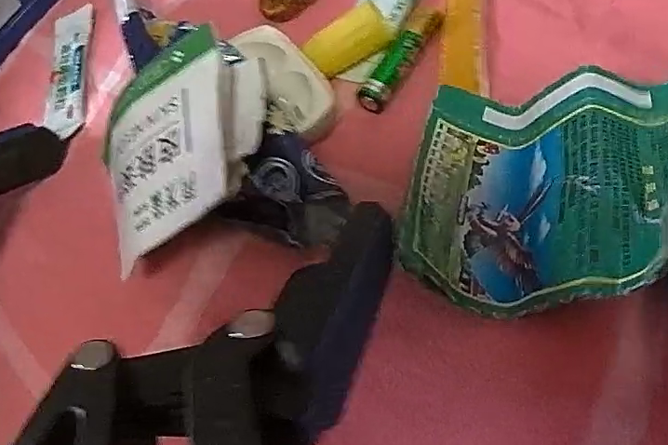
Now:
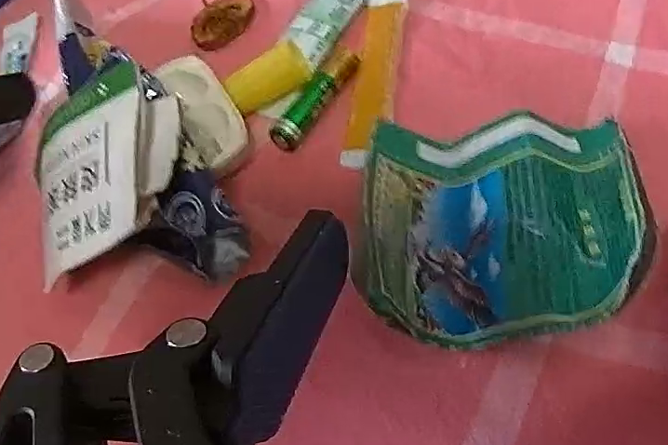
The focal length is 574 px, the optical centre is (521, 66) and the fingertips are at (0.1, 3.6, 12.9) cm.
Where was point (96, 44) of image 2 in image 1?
[159, 25]
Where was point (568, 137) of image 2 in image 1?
[636, 90]
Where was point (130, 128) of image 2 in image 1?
[212, 92]
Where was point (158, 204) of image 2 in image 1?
[248, 169]
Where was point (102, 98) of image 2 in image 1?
[178, 65]
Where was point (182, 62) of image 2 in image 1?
[255, 33]
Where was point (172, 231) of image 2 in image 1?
[263, 198]
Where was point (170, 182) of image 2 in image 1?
[260, 145]
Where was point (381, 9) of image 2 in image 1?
out of view
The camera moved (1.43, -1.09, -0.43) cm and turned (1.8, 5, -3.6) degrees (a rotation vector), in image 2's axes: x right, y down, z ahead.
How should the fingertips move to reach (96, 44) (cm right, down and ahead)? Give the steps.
In image 1: (159, 25)
Lens distortion: too large to triangulate
Depth by eye ≈ 16.6 cm
Right of the camera ≈ -15.5 cm
Down from the camera ≈ -0.8 cm
Offset = (right, down, depth) − fingertips = (-15.5, -0.8, 16.6) − (0.1, 3.6, 12.9) = (-15.6, -4.4, 3.7) cm
If I closed now, would that point be between the fingertips? no
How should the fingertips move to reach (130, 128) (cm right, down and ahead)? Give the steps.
In image 1: (212, 92)
Lens distortion: too large to triangulate
Depth by eye ≈ 11.5 cm
Right of the camera ≈ -9.5 cm
Down from the camera ≈ 1.5 cm
Offset = (right, down, depth) − fingertips = (-9.5, 1.5, 11.5) − (0.1, 3.6, 12.9) = (-9.6, -2.1, -1.4) cm
If I closed now, would that point be between the fingertips? no
